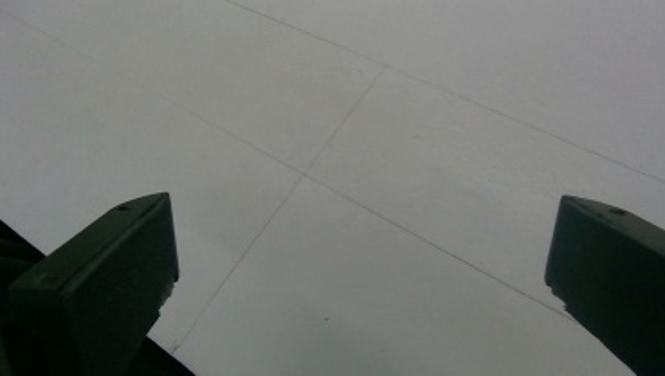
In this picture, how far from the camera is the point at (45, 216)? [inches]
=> 8.2
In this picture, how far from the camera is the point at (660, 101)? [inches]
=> 9.1
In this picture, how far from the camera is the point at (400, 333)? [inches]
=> 7.0
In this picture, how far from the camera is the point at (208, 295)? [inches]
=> 7.4
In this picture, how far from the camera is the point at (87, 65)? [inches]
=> 10.2
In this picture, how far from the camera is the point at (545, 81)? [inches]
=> 9.4
